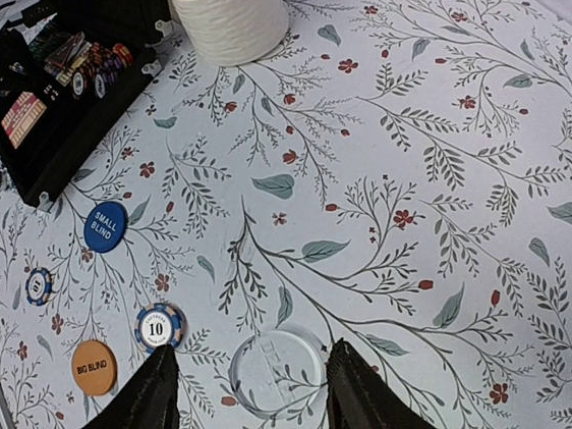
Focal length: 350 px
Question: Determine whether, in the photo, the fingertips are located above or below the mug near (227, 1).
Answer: below

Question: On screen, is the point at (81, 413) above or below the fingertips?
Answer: below

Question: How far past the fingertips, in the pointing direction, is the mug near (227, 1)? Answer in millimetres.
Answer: approx. 231 mm

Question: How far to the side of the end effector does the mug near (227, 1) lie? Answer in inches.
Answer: 0.7 in to the left

